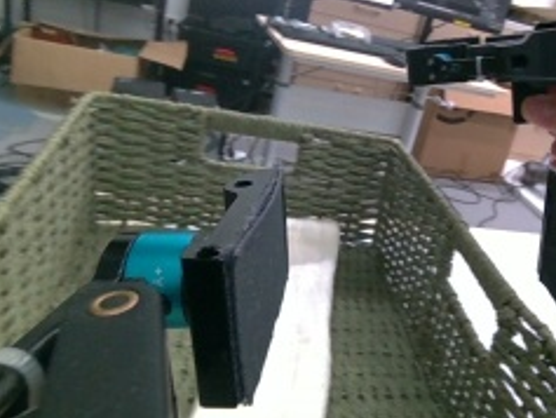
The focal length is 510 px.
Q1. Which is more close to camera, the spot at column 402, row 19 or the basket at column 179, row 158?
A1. The basket at column 179, row 158

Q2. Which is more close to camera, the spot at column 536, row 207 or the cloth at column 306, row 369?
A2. The cloth at column 306, row 369

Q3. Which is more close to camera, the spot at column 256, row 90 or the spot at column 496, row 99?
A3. The spot at column 496, row 99

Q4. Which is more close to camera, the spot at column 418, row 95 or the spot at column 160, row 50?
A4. The spot at column 418, row 95

